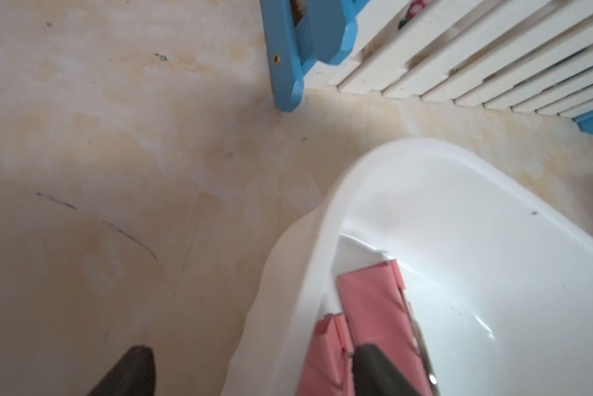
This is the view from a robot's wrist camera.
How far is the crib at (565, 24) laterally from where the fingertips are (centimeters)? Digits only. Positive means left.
-15.0
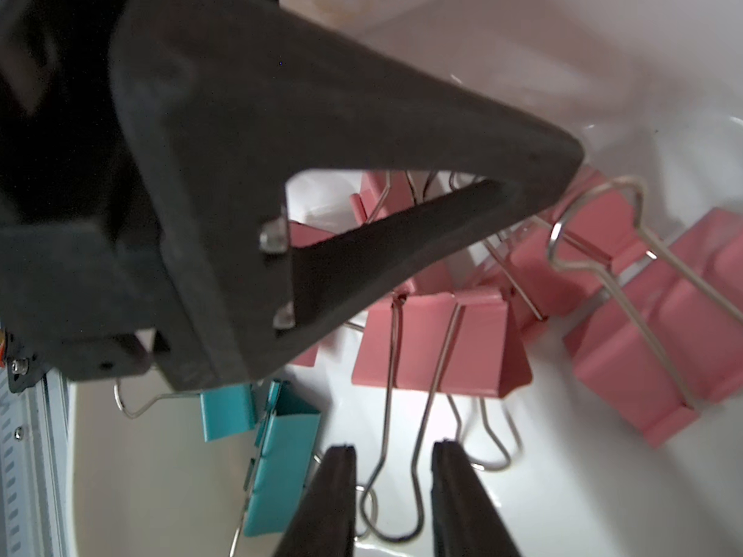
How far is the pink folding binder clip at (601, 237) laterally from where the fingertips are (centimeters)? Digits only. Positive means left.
-5.8
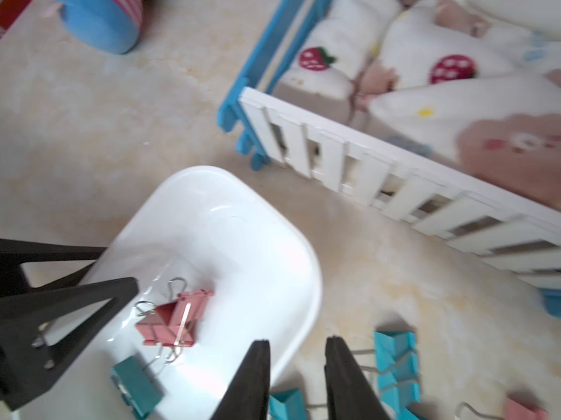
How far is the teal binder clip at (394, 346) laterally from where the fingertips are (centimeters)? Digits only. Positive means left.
-8.0
